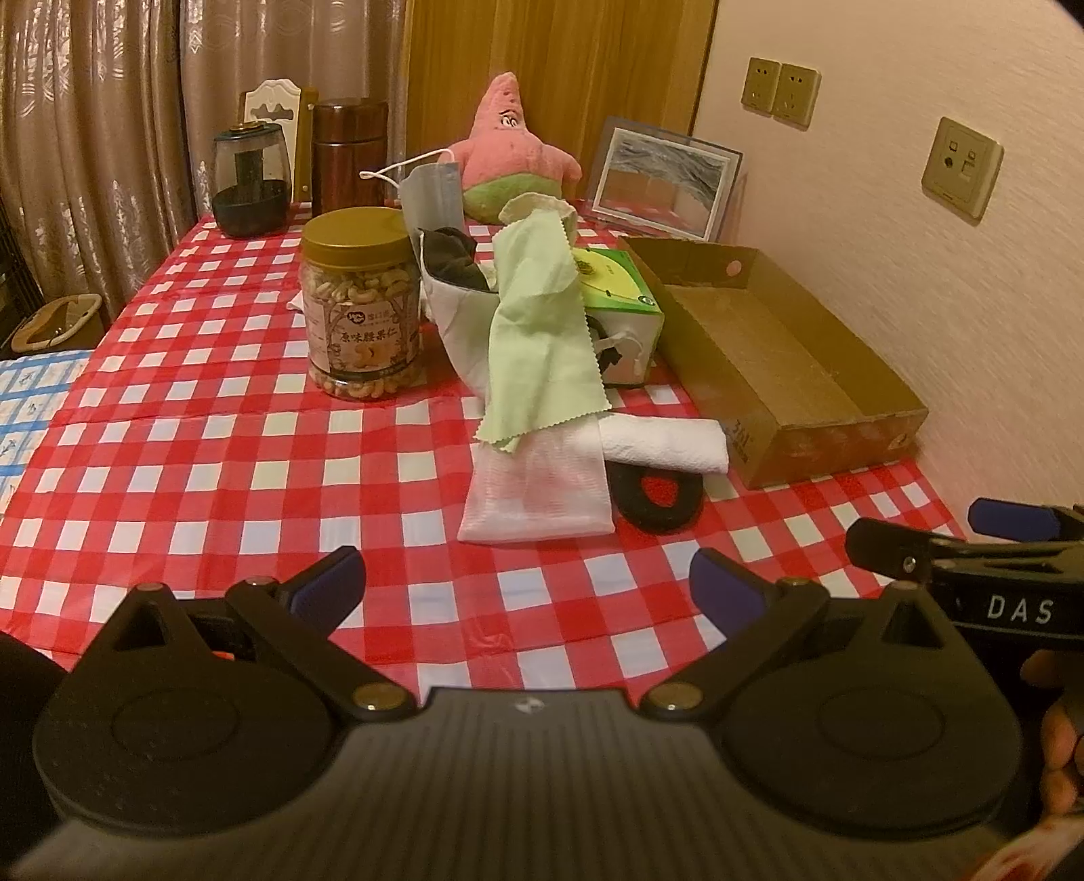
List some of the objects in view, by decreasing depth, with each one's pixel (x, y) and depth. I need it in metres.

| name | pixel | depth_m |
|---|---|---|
| framed picture | [645, 178] | 0.709 |
| pink starfish plush toy | [501, 160] | 0.649 |
| transparent black humidifier | [251, 197] | 0.602 |
| brown metal canister | [349, 135] | 0.576 |
| cardboard box | [795, 395] | 0.477 |
| cardboard box | [625, 319] | 0.402 |
| gray face mask | [431, 196] | 0.373 |
| light green cloth | [543, 371] | 0.354 |
| black tape roll | [628, 495] | 0.346 |
| rolled white towel | [683, 444] | 0.345 |
| cashew nut jar | [360, 274] | 0.344 |

